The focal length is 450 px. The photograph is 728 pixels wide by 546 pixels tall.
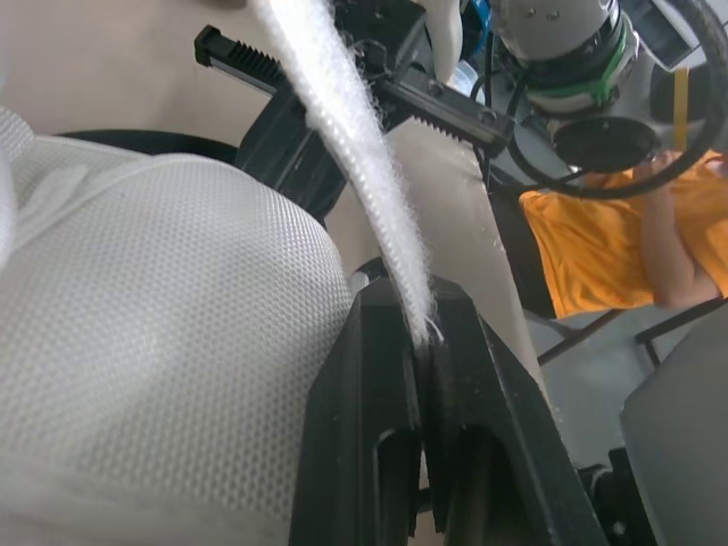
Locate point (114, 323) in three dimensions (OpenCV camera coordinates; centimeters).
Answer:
(-4.0, 0.9, 7.0)

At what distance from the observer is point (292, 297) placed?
0.09 metres

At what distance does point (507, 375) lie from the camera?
6.2 cm

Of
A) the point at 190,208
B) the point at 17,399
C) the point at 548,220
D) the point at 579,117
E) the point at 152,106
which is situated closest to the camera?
the point at 17,399

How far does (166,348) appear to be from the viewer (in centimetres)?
7.1

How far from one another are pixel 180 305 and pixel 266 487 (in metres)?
0.03

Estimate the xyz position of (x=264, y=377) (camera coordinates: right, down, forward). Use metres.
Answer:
(-0.017, 0.018, 0.073)

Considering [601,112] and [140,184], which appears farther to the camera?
[601,112]

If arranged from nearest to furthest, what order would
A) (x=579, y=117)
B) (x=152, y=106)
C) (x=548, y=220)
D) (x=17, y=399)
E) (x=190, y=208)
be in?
(x=17, y=399) < (x=190, y=208) < (x=152, y=106) < (x=579, y=117) < (x=548, y=220)

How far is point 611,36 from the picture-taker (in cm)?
22.6

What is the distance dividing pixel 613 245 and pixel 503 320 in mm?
769

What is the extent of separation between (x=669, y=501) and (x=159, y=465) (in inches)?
10.46

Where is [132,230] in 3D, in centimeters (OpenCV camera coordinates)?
(-4.2, -0.7, 8.1)

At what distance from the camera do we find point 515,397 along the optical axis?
0.06 m

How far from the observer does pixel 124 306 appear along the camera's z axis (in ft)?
0.24

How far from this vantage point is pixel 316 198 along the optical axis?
12.9 cm

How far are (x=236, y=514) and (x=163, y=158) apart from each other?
73 mm

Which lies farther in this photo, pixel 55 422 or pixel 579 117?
pixel 579 117

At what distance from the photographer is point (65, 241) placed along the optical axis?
7.6cm

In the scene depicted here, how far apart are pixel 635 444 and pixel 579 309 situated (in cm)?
74.3

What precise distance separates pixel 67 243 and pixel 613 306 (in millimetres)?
1032

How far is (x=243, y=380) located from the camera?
0.07 m
